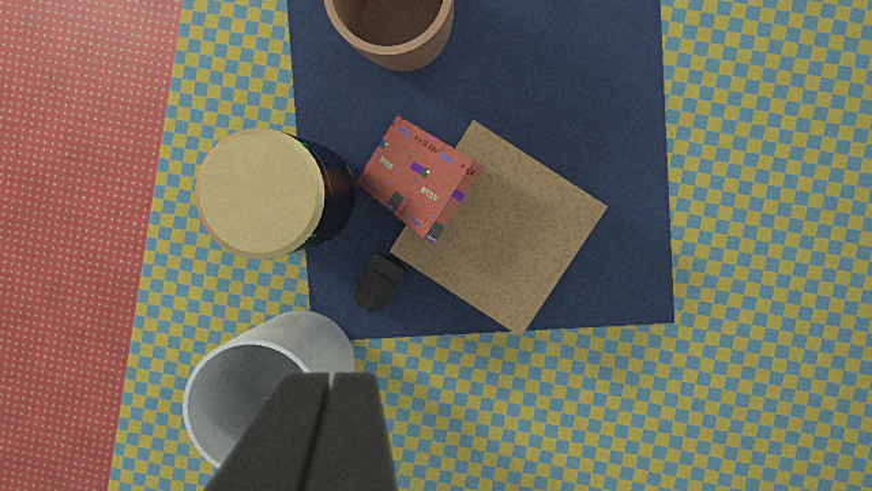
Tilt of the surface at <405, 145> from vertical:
39°
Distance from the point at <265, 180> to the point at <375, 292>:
126 mm
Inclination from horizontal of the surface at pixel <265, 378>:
0°
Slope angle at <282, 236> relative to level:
0°
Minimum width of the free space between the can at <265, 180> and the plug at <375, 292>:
29 mm
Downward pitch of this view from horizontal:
85°
